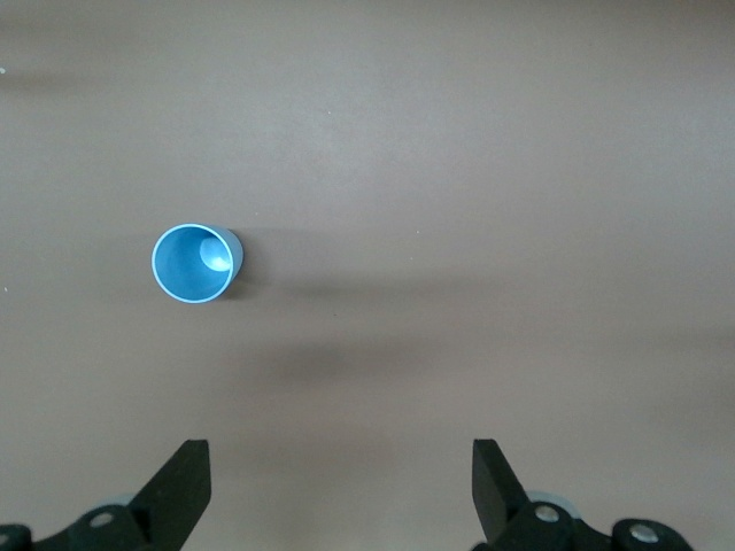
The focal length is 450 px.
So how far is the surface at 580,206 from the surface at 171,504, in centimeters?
57.1

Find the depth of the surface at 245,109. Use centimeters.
51.8

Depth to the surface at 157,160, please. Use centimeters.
52.3

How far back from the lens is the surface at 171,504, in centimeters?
12.2

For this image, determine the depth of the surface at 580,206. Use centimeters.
56.6

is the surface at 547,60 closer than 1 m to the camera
Yes

